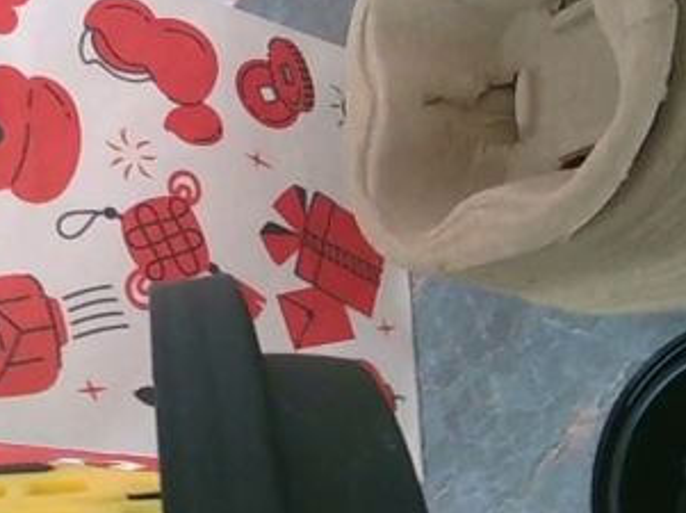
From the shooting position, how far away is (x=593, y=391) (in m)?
0.33

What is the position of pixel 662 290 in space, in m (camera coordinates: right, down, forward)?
(0.079, 0.009, 0.239)

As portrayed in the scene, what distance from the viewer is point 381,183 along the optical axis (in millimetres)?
259

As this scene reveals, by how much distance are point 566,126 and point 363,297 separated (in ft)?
0.54

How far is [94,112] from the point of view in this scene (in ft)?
1.17

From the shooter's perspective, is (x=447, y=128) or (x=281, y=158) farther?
(x=281, y=158)

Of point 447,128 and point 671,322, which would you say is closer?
point 447,128

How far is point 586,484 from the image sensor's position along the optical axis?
12.76 inches

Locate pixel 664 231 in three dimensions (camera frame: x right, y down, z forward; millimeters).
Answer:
(69, -5, 207)

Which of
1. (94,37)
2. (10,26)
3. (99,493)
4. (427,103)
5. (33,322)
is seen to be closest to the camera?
(99,493)

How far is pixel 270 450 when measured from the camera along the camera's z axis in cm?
6.9

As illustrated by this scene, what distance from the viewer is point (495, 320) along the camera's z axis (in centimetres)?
37.4

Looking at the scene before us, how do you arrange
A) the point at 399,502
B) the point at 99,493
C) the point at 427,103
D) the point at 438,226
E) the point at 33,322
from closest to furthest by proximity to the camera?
the point at 399,502 < the point at 99,493 < the point at 438,226 < the point at 427,103 < the point at 33,322

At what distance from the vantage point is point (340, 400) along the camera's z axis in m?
0.08

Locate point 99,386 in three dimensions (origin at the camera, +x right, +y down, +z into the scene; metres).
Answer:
(-0.089, 0.047, 0.315)

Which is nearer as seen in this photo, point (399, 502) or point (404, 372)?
point (399, 502)

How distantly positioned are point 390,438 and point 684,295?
0.18 m

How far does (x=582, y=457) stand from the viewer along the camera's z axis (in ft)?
1.07

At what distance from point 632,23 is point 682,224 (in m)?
0.05

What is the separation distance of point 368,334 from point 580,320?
0.307 feet

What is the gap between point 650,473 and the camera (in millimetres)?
250

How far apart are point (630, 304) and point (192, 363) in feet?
0.67

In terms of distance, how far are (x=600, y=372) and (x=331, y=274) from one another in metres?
0.12
